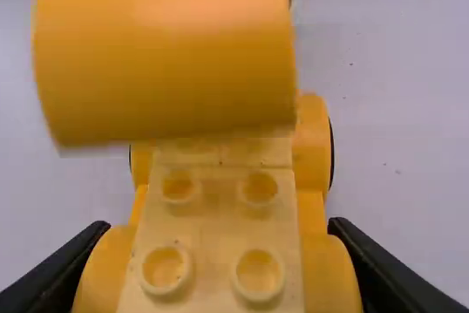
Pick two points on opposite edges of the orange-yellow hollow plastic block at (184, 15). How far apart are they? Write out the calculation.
True size ≈ 3.1 cm
Edges: (33, 29), (288, 7)
Apparent size = √((288 - 33)² + (29 - 7)²) = 256 px
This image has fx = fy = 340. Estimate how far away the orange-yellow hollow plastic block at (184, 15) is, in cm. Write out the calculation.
Distance from the camera = focal length × true size / apparent size = 340 × 3.1 / 256 = 4.1 cm
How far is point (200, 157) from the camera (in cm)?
7.7
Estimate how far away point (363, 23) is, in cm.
18.5
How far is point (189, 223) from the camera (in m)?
0.067
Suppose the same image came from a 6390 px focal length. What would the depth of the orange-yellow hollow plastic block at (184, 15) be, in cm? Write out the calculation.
Distance from the camera = focal length × true size / apparent size = 6390 × 3.1 / 256 = 77.4 cm
